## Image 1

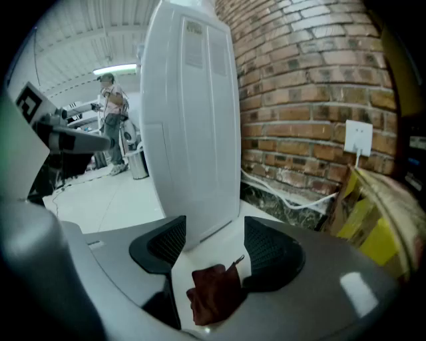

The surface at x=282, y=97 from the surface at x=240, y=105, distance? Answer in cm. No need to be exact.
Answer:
21 cm
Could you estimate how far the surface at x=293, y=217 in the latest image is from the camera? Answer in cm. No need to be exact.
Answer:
32 cm
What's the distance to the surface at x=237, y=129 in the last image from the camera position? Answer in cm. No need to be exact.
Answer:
30 cm
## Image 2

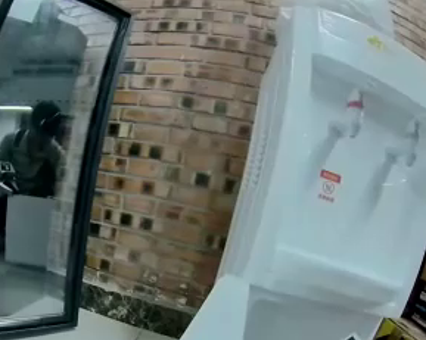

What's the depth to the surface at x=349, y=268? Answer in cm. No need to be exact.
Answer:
31 cm
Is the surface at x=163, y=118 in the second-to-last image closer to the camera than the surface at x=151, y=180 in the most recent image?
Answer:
yes
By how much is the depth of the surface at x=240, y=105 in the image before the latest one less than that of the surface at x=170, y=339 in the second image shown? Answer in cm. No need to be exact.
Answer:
17 cm
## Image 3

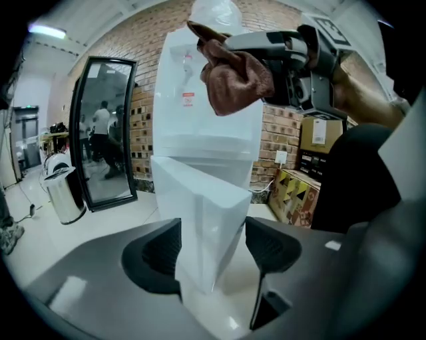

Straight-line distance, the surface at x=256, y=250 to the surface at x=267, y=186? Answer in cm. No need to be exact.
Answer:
73 cm
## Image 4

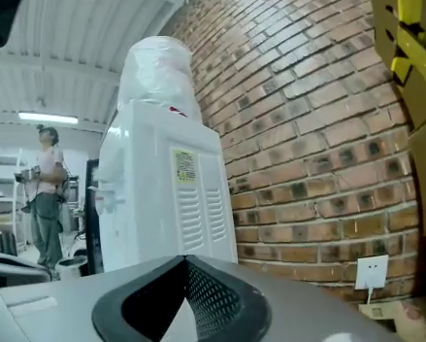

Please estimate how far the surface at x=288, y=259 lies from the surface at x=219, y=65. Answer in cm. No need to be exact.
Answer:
84 cm
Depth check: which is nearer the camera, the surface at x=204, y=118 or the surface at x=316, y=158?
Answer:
the surface at x=316, y=158
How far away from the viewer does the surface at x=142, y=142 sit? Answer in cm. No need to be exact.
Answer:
23 cm
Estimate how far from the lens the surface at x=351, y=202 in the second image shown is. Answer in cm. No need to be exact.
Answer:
33 cm
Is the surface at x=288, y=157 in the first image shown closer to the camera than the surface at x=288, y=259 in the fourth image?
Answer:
yes
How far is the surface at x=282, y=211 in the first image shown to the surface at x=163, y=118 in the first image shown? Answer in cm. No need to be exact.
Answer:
52 cm
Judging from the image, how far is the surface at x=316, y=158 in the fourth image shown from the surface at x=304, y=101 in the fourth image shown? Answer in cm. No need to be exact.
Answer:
18 cm
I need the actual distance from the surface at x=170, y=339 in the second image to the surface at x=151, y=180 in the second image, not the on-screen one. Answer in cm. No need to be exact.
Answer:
57 cm
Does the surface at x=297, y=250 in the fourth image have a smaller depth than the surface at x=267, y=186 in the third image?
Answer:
yes
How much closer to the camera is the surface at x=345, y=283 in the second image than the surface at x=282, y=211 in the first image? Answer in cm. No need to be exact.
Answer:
7 cm
